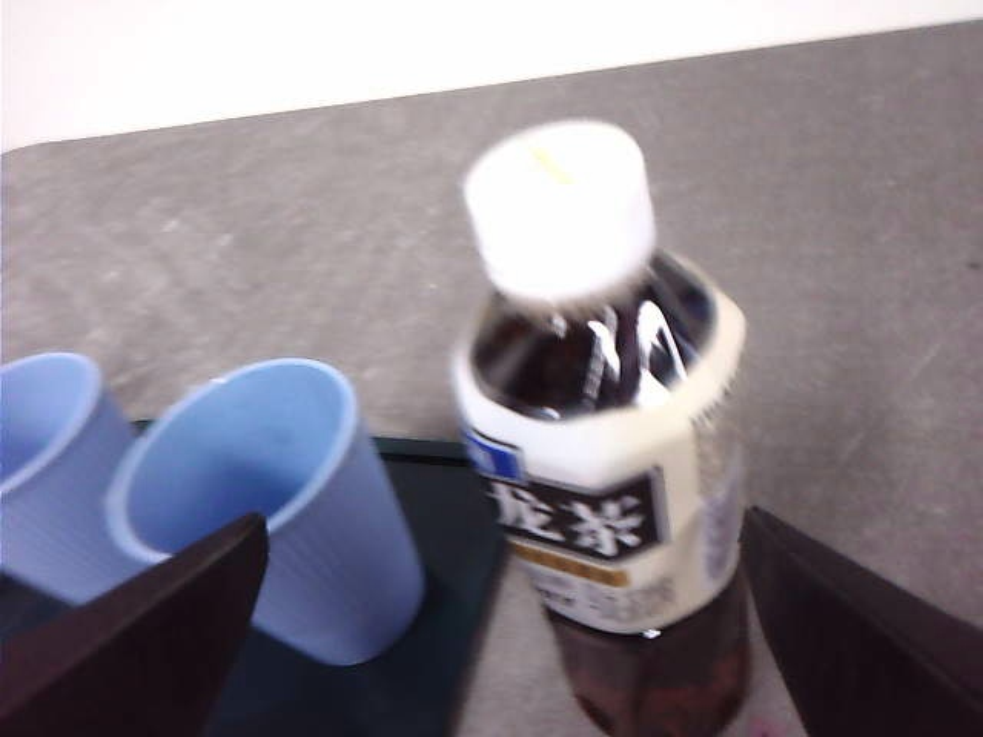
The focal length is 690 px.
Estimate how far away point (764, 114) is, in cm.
49.2
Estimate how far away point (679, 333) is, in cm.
12.9
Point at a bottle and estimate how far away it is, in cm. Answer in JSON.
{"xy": [607, 447], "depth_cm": 12.7}
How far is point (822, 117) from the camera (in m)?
0.471
